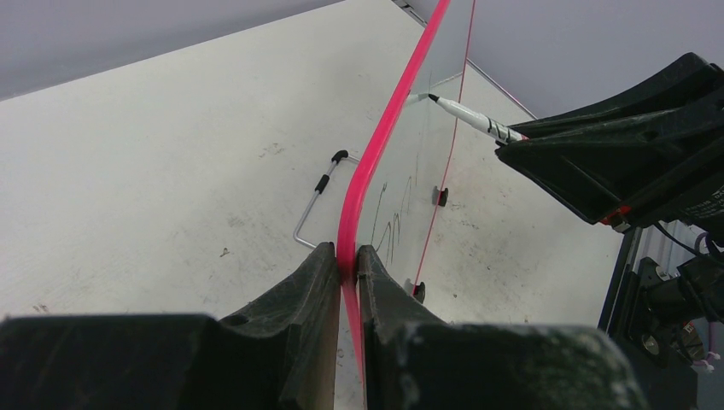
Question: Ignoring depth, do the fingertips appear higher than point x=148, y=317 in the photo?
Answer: yes

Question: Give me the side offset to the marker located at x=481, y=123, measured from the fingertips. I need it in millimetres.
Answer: 82 millimeters to the right

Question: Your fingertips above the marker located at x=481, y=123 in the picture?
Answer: no

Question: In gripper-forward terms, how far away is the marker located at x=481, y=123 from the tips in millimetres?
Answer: 112 millimeters

